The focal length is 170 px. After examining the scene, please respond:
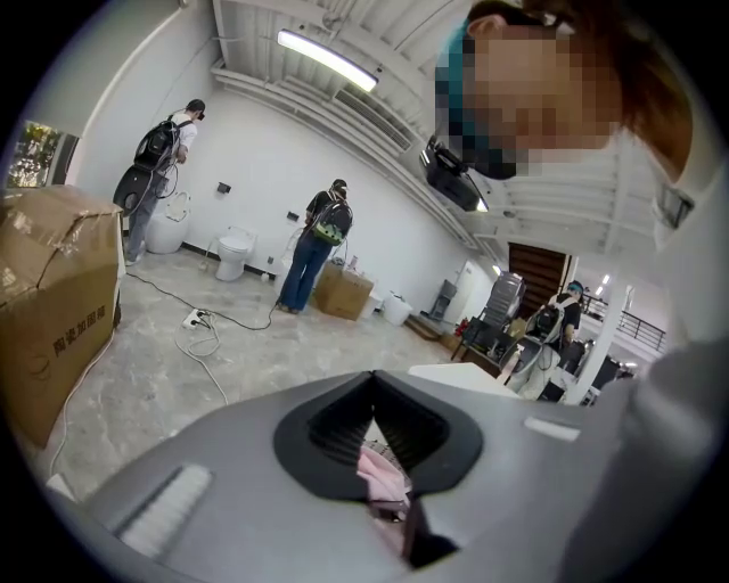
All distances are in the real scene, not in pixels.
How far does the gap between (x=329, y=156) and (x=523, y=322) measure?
14.230ft

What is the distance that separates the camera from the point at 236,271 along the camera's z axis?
6.015 feet

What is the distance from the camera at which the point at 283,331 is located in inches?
55.08

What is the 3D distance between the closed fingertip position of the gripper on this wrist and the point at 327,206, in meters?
1.602

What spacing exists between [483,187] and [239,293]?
3778 millimetres

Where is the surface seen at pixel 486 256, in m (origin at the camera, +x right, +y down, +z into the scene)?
(3.448, -0.951, 4.416)

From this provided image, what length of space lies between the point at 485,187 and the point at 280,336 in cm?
347.0

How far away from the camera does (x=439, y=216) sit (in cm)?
347.1

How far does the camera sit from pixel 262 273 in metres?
2.439

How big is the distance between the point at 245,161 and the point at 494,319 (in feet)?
16.276

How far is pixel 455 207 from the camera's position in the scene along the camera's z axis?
10.733 ft

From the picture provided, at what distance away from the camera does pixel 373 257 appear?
3.233 m

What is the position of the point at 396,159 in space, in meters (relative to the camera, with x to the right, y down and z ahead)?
(0.502, -2.383, 2.691)

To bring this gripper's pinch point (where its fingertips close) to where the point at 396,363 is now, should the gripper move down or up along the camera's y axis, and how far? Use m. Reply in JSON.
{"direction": "down", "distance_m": 0.781}

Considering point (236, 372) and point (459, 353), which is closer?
point (236, 372)

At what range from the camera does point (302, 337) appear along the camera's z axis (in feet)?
4.814

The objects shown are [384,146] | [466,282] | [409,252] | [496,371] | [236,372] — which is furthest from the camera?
[466,282]

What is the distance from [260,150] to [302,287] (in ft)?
7.130

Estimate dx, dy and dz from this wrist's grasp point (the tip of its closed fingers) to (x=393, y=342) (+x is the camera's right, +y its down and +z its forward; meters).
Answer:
(0.337, 0.716, 2.282)

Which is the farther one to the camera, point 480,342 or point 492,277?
point 492,277

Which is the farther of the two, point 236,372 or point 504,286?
point 504,286

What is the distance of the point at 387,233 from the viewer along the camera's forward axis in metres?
3.211

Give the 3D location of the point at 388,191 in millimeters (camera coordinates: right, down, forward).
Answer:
(361, -1824, 2940)

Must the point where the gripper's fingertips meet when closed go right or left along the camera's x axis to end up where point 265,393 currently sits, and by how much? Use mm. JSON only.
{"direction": "left", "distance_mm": 570}

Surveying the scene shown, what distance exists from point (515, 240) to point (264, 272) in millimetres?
4674

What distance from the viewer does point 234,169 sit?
1.749 m

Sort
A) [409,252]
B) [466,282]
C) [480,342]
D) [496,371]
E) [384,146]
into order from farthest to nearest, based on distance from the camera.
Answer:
1. [466,282]
2. [409,252]
3. [480,342]
4. [496,371]
5. [384,146]
